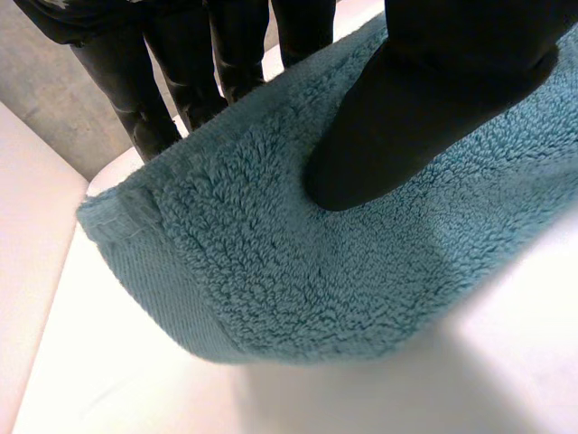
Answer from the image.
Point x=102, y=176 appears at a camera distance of 631 millimeters.
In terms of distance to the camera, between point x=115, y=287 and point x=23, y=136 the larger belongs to point x=23, y=136.
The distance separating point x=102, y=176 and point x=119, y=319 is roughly 423 millimeters.
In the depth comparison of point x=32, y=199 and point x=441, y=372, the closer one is point x=441, y=372.
